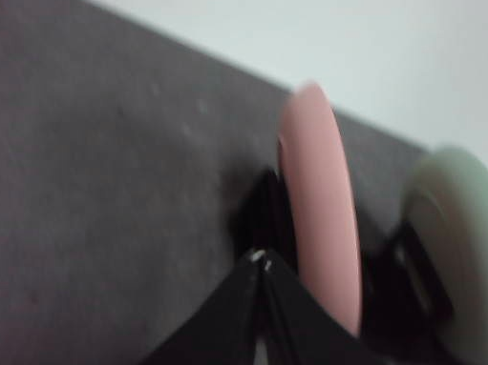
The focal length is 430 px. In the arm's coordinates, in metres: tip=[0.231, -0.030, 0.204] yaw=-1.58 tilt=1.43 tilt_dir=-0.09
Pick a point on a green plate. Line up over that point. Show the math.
Green plate: pixel (473, 265)
Going straight down, the gripper lands: below the image
Offset right in the image ≈ 0.198 m
Offset up in the image ≈ 0.144 m
Image right, in the arm's axes = (cos(yaw), sin(yaw)) = (cos(-1.58), sin(-1.58)) = (-0.009, -1.000)
Image up, in the arm's axes = (-sin(yaw), cos(yaw)) = (1.000, -0.009)
Move = offset right × image right + offset up × image up = 0.198 × (-0.009, -1.000) + 0.144 × (1.000, -0.009) = (0.142, -0.199) m
Target = tip + move = (0.231, -0.030) + (0.142, -0.199) = (0.373, -0.229) m
Length of the move = √(0.142² + (-0.199)²) = 0.244 m
Lined up before moving (within 0.02 m)? 0.244 ≥ 0.02, so no
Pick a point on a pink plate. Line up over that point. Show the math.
Pink plate: pixel (322, 218)
Going straight down, the gripper lands: below the image
Offset right in the image ≈ 0.061 m
Offset up in the image ≈ 0.109 m
Image right, in the arm's axes = (cos(yaw), sin(yaw)) = (cos(-1.58), sin(-1.58)) = (-0.009, -1.000)
Image up, in the arm's axes = (-sin(yaw), cos(yaw)) = (1.000, -0.009)
Move = offset right × image right + offset up × image up = 0.061 × (-0.009, -1.000) + 0.109 × (1.000, -0.009) = (0.108, -0.062) m
Target = tip + move = (0.231, -0.030) + (0.108, -0.062) = (0.339, -0.092) m
Length of the move = √(0.108² + (-0.062)²) = 0.125 m
Lined up before moving (within 0.02 m)? 0.125 ≥ 0.02, so no
